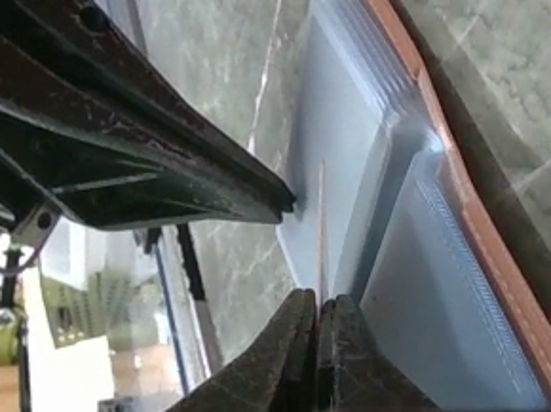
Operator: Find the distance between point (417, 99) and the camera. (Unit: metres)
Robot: 0.18 m
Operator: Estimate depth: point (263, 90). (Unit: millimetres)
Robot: 322 mm
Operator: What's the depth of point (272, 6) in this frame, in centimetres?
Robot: 30 cm
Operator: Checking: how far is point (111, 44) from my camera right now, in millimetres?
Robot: 231 mm
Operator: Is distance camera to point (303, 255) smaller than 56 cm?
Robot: Yes
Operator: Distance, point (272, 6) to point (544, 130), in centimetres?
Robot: 18 cm
